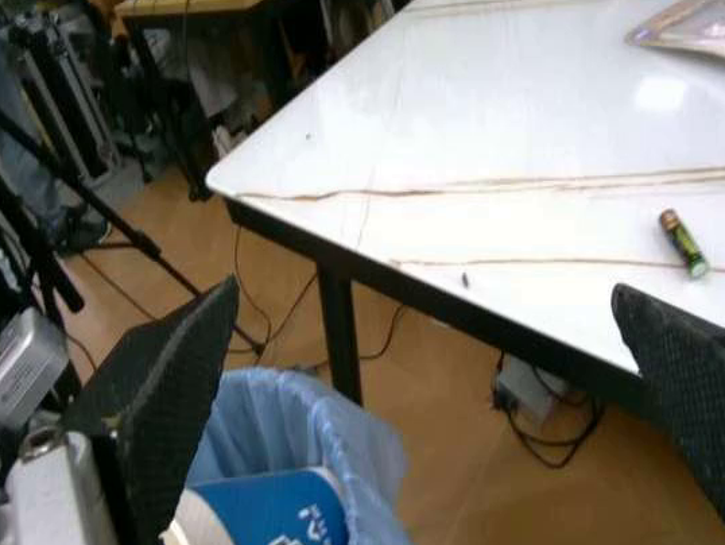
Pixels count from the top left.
the surface at (113, 65) observed depth	2056mm
the surface at (144, 81)-the surface at (702, 398) closer to camera	the surface at (702, 398)
the surface at (495, 85) z-depth	460mm
the surface at (77, 109) depth estimate	2547mm
3D dist the surface at (565, 4) to the surface at (77, 109)	2786mm
the surface at (565, 4) vs the surface at (561, 391) farther	the surface at (561, 391)
